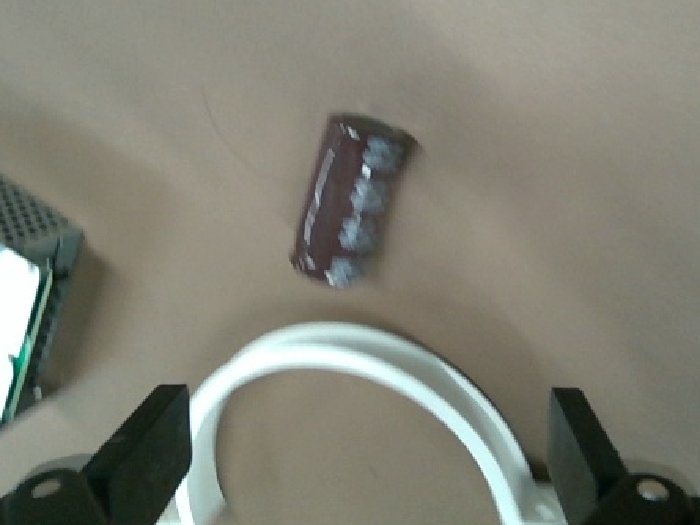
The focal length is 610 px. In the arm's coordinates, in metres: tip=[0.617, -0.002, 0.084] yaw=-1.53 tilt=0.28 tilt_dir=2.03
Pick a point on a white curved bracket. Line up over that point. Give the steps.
White curved bracket: pixel (397, 363)
Going straight down, the gripper lands at: (438, 297)
Offset right in the image ~ -0.014 m
Offset up in the image ~ -0.023 m
Image right, in the arm's axes = (cos(yaw), sin(yaw)) = (cos(-1.53), sin(-1.53)) = (0.041, -0.999)
Image up, in the arm's axes = (-sin(yaw), cos(yaw)) = (0.999, 0.041)
Move = offset right * image right + offset up * image up = -0.014 * (0.041, -0.999) + (-0.023) * (0.999, 0.041) = (-0.024, 0.013) m
New position = tip + move = (0.617, -0.002) + (-0.024, 0.013) = (0.593, 0.011) m
Distance to move = sqrt((-0.024)**2 + 0.013**2) = 0.027 m
Lined up before moving (within 0.02 m)? 0.027 >= 0.02, so no
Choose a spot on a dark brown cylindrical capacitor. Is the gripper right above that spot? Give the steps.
Dark brown cylindrical capacitor: pixel (365, 151)
Going straight down, the gripper lands at: (438, 297)
Offset right in the image ~ -0.018 m
Offset up in the image ~ 0.065 m
Image right, in the arm's axes = (cos(yaw), sin(yaw)) = (cos(-1.53), sin(-1.53)) = (0.041, -0.999)
Image up, in the arm's axes = (-sin(yaw), cos(yaw)) = (0.999, 0.041)
Move = offset right * image right + offset up * image up = -0.018 * (0.041, -0.999) + 0.065 * (0.999, 0.041) = (0.064, 0.021) m
New position = tip + move = (0.617, -0.002) + (0.064, 0.021) = (0.681, 0.019) m
Distance to move = sqrt(0.064**2 + 0.021**2) = 0.067 m
Lined up (within 0.02 m)? 0.067 >= 0.02, so no
